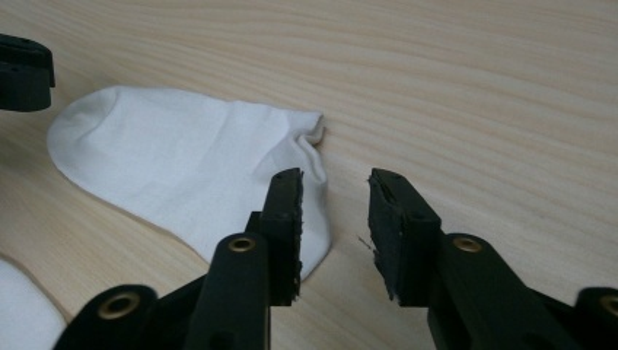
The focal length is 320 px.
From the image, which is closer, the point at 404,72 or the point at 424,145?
the point at 424,145

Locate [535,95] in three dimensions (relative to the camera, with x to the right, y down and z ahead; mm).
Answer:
(111, -39, 154)

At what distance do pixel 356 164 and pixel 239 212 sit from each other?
0.061m

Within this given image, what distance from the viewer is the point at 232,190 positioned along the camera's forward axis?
0.523 feet

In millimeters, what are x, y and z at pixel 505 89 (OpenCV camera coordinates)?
(99, -43, 159)

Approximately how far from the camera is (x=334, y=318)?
124 mm

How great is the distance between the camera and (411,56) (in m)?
0.180

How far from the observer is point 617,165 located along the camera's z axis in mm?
132

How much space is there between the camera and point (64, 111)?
21.3 cm

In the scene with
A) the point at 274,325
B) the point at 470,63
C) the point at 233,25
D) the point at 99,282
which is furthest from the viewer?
the point at 233,25

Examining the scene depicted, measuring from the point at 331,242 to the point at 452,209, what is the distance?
0.054m

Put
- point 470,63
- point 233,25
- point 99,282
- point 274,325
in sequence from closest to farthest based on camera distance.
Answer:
point 274,325, point 99,282, point 470,63, point 233,25

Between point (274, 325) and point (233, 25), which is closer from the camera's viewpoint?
point (274, 325)

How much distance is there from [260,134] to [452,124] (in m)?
0.097

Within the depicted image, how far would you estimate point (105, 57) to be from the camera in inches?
9.18

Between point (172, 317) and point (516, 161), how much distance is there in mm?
147

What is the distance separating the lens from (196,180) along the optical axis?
6.58 inches

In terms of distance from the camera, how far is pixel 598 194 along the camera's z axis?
128 millimetres

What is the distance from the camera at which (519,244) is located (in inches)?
4.91

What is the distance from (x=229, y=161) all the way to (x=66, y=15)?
0.236m

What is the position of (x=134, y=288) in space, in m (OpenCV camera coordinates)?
(-0.033, 0.022, 0.060)

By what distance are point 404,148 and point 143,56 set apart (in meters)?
0.193

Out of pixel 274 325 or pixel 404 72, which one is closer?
pixel 274 325
